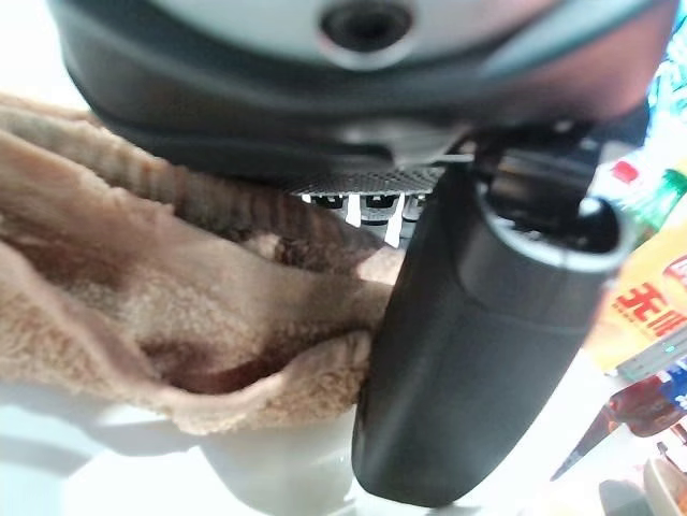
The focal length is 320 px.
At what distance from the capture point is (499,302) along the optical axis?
0.057 metres

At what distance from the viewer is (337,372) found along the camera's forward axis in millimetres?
82

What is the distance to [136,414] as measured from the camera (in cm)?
8.9

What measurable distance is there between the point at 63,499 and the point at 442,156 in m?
0.128

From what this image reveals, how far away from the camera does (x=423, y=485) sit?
86 mm

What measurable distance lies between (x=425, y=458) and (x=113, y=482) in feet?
0.281

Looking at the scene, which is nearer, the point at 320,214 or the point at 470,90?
the point at 470,90

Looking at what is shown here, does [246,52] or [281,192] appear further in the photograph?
[281,192]

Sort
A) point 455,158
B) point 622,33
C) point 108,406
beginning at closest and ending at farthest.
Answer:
1. point 622,33
2. point 455,158
3. point 108,406

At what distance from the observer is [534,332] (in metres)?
0.059

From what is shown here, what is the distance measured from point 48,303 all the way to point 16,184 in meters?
0.027

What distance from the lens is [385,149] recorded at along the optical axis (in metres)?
0.061

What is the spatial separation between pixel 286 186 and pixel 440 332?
0.047 m

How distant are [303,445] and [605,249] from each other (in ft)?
0.307

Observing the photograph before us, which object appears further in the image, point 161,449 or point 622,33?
point 161,449

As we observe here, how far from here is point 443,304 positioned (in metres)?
0.062

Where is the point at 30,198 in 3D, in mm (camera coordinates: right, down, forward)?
(-73, -17, 72)

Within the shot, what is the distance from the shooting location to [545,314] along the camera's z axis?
5.7cm

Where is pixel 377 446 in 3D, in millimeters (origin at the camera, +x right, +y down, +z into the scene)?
(5, 43, 82)

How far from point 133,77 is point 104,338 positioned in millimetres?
57

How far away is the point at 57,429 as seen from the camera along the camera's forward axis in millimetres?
86

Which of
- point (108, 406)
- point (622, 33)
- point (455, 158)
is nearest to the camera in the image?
point (622, 33)

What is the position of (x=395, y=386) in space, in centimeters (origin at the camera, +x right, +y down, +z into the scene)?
(0.9, 2.6, 7.4)
